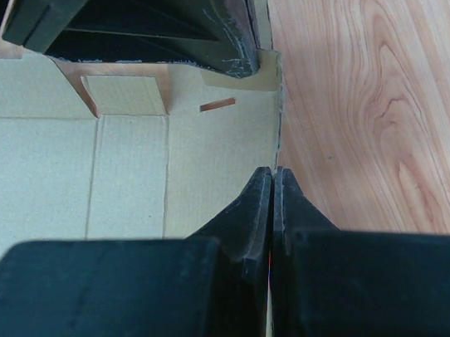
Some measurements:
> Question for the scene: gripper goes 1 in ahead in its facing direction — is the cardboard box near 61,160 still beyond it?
Yes.
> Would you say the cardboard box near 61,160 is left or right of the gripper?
Left.
